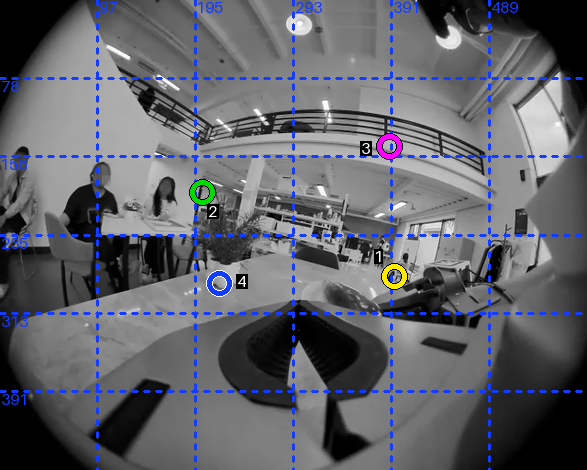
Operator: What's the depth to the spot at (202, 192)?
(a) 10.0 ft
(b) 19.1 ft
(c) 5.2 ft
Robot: b
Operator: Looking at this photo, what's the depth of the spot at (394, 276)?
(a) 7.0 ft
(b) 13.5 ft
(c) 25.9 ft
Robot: b
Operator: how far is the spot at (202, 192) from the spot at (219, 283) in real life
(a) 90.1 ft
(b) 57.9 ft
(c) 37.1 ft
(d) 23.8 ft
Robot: d
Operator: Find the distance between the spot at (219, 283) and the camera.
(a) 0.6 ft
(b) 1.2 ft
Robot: b
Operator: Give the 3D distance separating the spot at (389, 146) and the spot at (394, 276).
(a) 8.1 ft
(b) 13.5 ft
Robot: b
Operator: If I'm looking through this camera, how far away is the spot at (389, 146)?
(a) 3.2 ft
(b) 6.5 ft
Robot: b
